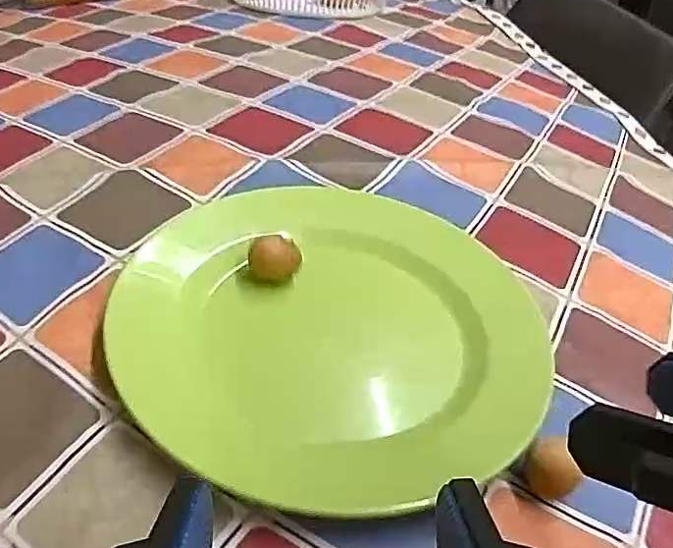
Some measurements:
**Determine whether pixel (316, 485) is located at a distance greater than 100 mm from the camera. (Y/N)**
Y.

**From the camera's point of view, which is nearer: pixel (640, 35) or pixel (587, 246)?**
Pixel (587, 246) is closer to the camera.

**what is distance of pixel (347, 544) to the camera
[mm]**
About 211 mm from the camera.

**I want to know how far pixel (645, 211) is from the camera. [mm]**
460 mm or so.

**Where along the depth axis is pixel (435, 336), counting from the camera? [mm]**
That's 299 mm.

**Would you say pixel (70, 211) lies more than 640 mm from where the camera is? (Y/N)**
N.

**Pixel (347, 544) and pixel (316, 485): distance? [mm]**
~26 mm

